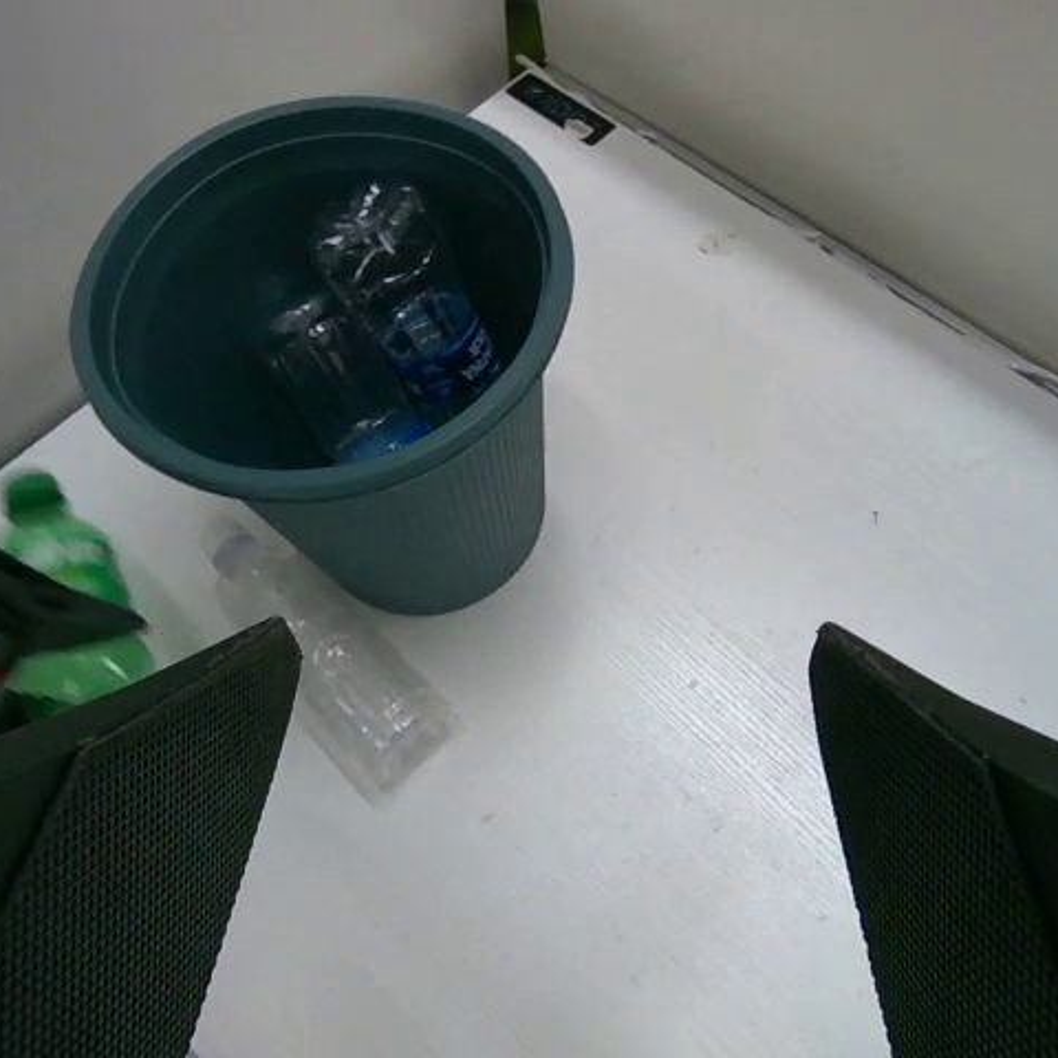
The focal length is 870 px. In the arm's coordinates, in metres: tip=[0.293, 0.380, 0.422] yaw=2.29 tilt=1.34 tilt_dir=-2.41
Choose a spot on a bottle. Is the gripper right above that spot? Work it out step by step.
Bottle: pixel (378, 243)
Where the gripper would land: (612, 869)
Gap right in the image ≈ -0.115 m
Gap up in the image ≈ 0.284 m
Image right, in the arm's axes = (cos(yaw), sin(yaw)) = (cos(2.29), sin(2.29)) = (-0.659, 0.752)
Image up, in the arm's axes = (-sin(yaw), cos(yaw)) = (-0.752, -0.659)
Move = gap right * image right + gap up * image up = -0.115 * (-0.659, 0.752) + 0.284 * (-0.752, -0.659) = (-0.138, -0.274) m
Target = tip + move = (0.293, 0.380) + (-0.138, -0.274) = (0.155, 0.106) m
Distance to move = sqrt((-0.138)^2 + (-0.274)^2) = 0.307 m
Lined up (within 0.02 m)? 0.307 >= 0.02, so no
